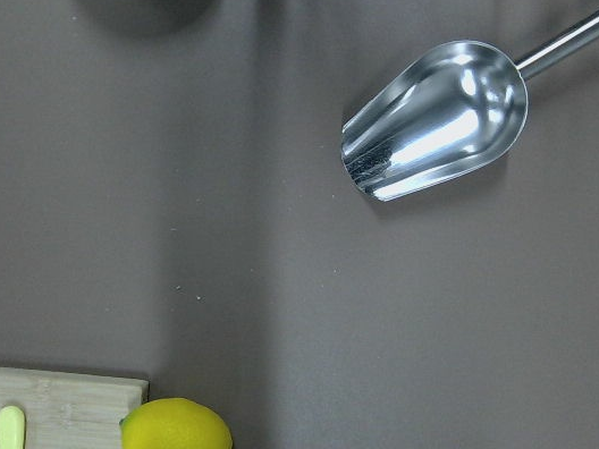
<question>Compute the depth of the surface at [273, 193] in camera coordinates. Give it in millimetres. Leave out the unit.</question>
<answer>443</answer>
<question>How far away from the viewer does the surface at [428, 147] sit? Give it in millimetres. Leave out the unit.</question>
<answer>409</answer>
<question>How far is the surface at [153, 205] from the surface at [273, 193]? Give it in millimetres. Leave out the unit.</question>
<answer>103</answer>
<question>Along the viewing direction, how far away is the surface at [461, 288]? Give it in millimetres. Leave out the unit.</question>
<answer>432</answer>
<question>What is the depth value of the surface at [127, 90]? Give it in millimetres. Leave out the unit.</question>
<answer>452</answer>
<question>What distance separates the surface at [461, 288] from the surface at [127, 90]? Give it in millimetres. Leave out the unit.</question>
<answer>328</answer>
